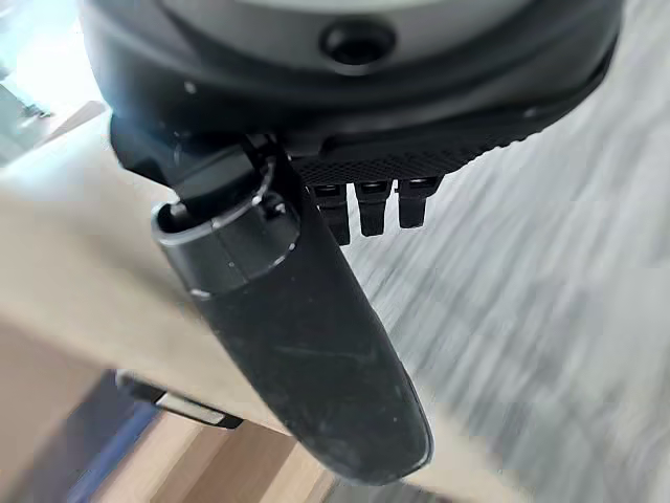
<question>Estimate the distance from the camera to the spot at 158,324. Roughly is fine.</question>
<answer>Around 4 inches</answer>
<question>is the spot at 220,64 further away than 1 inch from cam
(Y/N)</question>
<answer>Y</answer>
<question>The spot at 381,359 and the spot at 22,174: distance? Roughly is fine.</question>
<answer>Around 4 inches</answer>
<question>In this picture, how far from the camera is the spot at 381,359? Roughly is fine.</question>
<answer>Around 3 inches</answer>
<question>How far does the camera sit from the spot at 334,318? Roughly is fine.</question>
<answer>Around 3 inches</answer>
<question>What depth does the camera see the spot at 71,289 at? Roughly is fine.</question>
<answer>Around 3 inches</answer>
